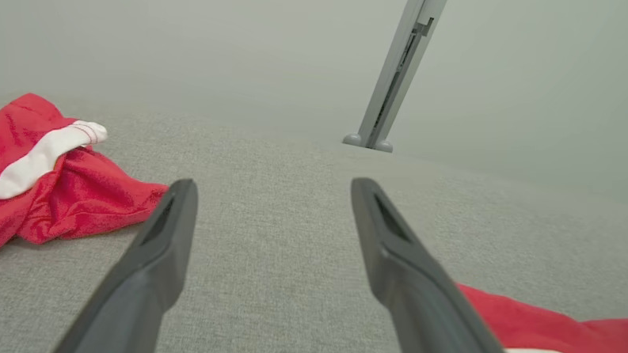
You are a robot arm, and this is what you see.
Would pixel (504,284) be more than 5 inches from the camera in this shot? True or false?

true

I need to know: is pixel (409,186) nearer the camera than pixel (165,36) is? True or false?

true

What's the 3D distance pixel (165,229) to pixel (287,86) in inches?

27.8 inches

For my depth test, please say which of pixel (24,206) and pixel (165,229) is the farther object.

pixel (24,206)

